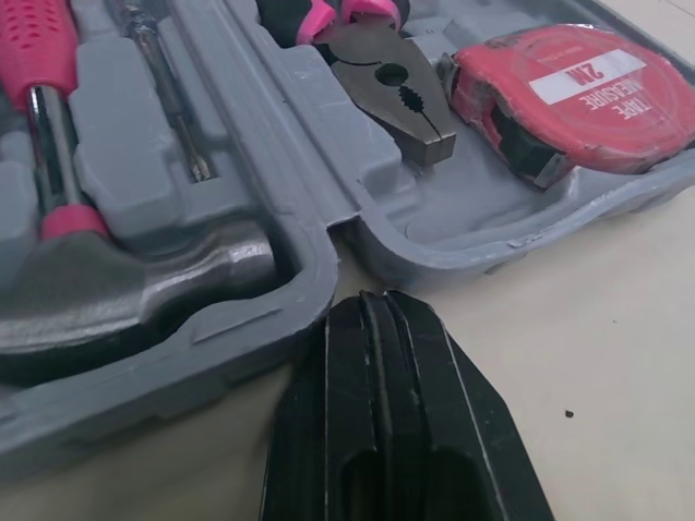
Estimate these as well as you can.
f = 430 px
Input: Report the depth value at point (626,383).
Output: Roughly 3.7 in
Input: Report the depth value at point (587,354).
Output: Roughly 3.8 in
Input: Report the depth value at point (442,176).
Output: Roughly 4.5 in
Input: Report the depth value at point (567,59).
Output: Roughly 4.8 in
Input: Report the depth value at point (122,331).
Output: Roughly 2.9 in
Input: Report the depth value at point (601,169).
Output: Roughly 4.2 in
